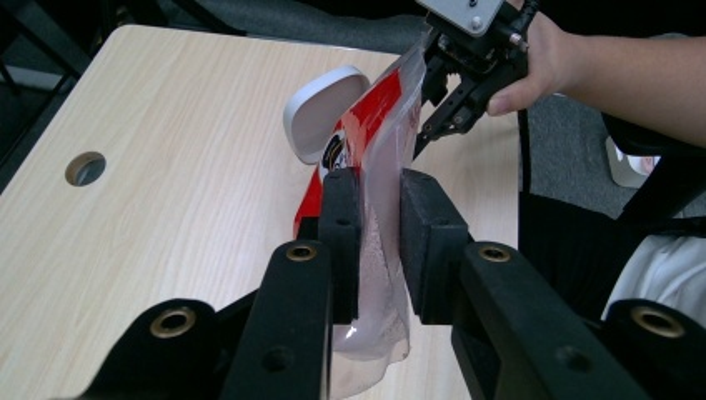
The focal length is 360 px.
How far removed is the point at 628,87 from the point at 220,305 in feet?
1.369

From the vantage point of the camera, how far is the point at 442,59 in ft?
0.849

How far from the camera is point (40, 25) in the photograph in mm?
1328

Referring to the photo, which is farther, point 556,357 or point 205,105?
point 205,105

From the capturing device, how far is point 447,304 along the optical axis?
0.088m

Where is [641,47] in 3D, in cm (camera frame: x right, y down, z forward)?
(23.2, -12.3, 28.9)

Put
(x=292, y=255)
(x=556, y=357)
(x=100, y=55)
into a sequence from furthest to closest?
(x=100, y=55)
(x=292, y=255)
(x=556, y=357)

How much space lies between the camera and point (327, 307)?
0.063 meters

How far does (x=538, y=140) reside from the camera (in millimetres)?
1120

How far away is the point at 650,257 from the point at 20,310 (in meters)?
0.692

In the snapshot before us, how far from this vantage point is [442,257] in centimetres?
8.4

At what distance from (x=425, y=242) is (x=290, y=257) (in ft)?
0.101

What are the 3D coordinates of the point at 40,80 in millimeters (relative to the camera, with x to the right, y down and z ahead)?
(-1194, -457, 1374)

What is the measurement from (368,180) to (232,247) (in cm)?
32.1

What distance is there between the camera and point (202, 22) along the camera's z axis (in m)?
1.350

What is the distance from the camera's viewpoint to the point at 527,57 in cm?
23.0

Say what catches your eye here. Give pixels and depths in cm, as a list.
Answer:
- bag (377,142): 10.8 cm

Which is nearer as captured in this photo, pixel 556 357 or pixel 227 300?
pixel 556 357
